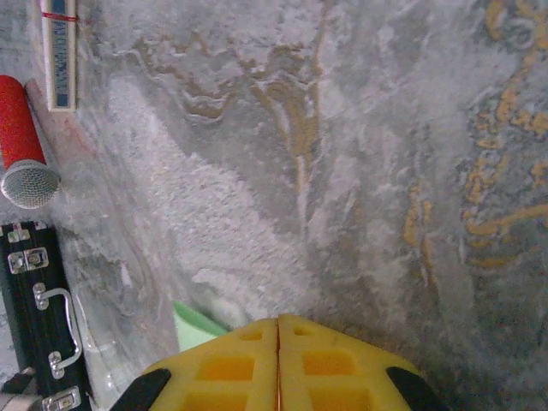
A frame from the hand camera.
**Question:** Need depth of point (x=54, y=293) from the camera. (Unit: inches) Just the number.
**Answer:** 18

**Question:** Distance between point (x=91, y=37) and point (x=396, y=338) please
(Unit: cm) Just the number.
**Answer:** 23

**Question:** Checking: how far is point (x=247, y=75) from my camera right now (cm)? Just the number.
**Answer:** 10

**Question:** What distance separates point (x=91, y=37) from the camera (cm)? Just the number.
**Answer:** 21

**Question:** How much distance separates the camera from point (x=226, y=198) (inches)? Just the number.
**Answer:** 5

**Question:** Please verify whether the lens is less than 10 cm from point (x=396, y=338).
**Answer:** Yes.

